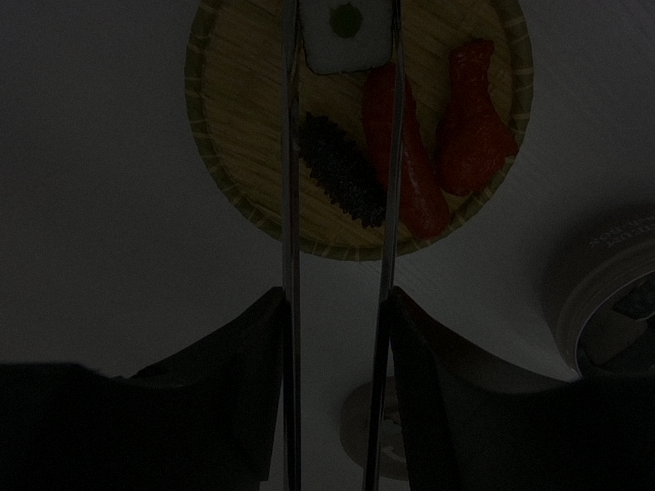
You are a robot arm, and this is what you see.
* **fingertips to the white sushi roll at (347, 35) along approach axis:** 0.106 meters
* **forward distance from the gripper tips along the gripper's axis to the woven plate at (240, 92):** 0.121 meters
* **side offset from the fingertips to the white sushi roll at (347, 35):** right: 0.005 meters
